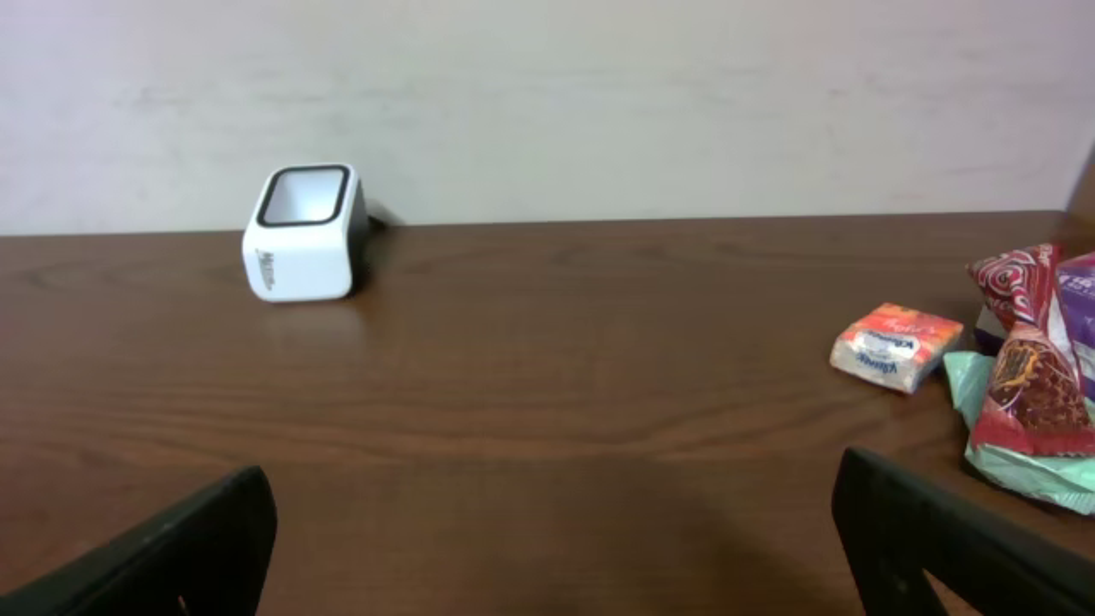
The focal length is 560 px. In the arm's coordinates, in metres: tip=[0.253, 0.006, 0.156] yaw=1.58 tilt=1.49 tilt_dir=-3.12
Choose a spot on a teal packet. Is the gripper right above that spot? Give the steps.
Teal packet: pixel (1054, 479)
Where the gripper would land: below the image
Gap right in the image ≈ 0.242 m
Gap up in the image ≈ 0.130 m
Image right, in the arm's axes = (cos(yaw), sin(yaw)) = (cos(1.58), sin(1.58)) = (-0.009, 1.000)
Image up, in the arm's axes = (-sin(yaw), cos(yaw)) = (-1.000, -0.009)
Move = gap right · image right + gap up · image up = 0.242 · (-0.009, 1.000) + 0.130 · (-1.000, -0.009) = (-0.132, 0.241) m
Target = tip + move = (0.253, 0.006) + (-0.132, 0.241) = (0.121, 0.247) m
Length of the move = √((-0.132)² + 0.241²) = 0.275 m
Lined up (within 0.02 m)? 0.275 ≥ 0.02, so no
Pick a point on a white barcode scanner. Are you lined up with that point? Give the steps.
White barcode scanner: pixel (305, 231)
Where the gripper would land: below the image
Gap right in the image ≈ -0.203 m
Gap up in the image ≈ 0.358 m
Image right, in the arm's axes = (cos(yaw), sin(yaw)) = (cos(1.58), sin(1.58)) = (-0.009, 1.000)
Image up, in the arm's axes = (-sin(yaw), cos(yaw)) = (-1.000, -0.009)
Move = gap right · image right + gap up · image up = -0.203 · (-0.009, 1.000) + 0.358 · (-1.000, -0.009) = (-0.356, -0.206) m
Target = tip + move = (0.253, 0.006) + (-0.356, -0.206) = (-0.103, -0.200) m
Length of the move = √((-0.356)² + (-0.206)²) = 0.411 m
Lined up (within 0.02 m)? 0.411 ≥ 0.02, so no
